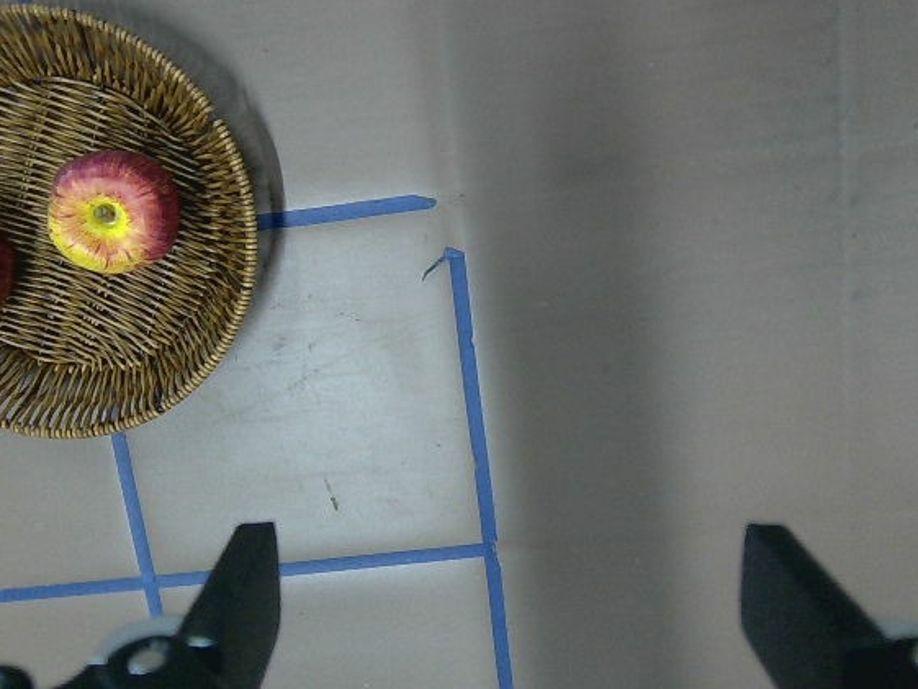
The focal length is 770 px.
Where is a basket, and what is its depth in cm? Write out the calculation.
Location: (18, 90)
Edge pixels: (80, 13), (80, 436)
Size in pixels = 436 − 13 = 423 px
Actual size ≈ 25.0 cm
Distance from the camera = focal length × actual size / size in pixels = 770 × 25.0 / 423 = 45.5 cm
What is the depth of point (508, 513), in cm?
52.0
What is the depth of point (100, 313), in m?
0.490
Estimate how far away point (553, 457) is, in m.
0.510
